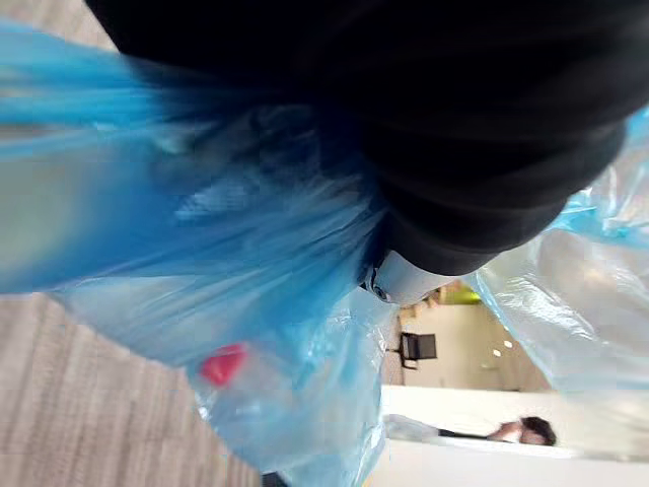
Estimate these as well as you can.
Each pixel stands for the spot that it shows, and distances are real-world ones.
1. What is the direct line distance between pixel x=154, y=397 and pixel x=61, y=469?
243 mm
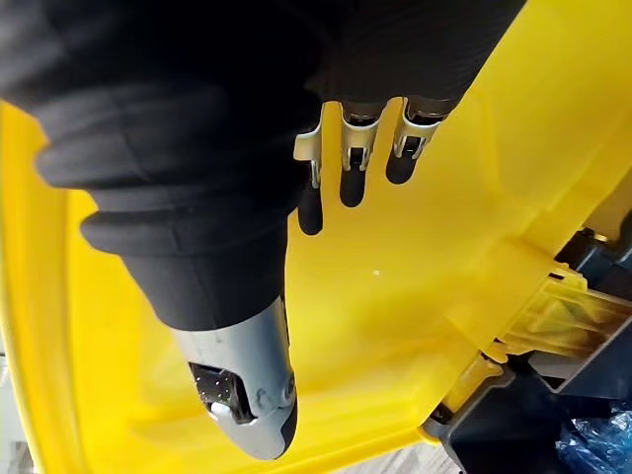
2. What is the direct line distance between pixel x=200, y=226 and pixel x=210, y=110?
19 mm
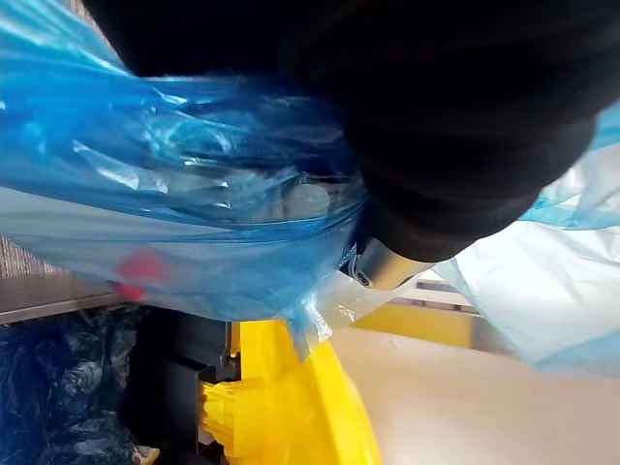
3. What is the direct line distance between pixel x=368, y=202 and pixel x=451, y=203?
24 mm
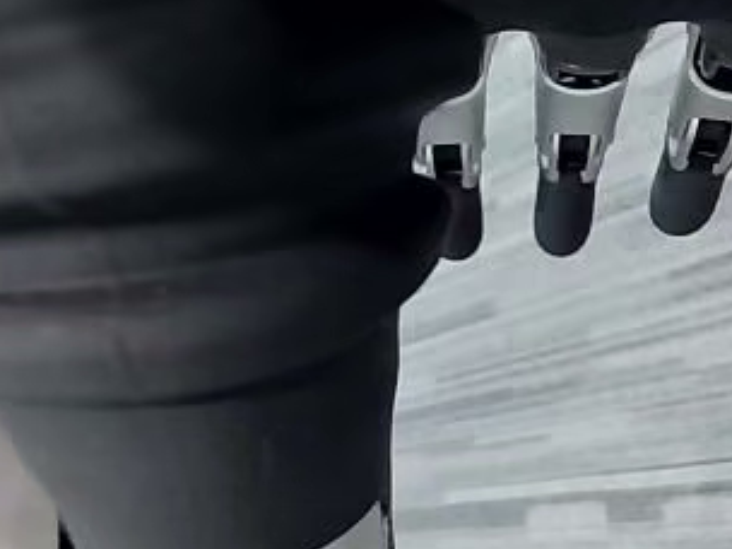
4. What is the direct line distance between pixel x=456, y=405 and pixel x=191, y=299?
889 mm
